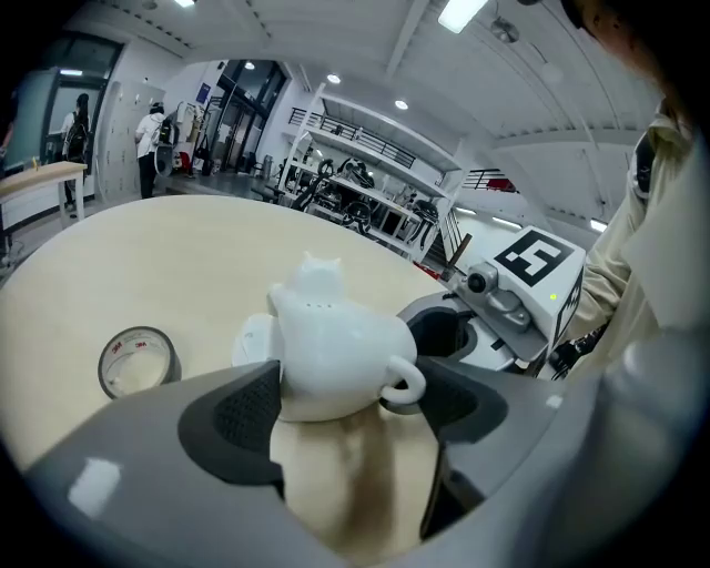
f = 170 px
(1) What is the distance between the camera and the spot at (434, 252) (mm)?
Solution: ~5212 mm
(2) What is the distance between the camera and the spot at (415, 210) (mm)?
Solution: ~1947 mm
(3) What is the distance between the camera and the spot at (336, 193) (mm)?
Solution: ~1911 mm
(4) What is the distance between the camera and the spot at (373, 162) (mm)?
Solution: ~1859 mm
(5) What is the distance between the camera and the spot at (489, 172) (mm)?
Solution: ~4314 mm
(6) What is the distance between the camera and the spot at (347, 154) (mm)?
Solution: ~1962 mm
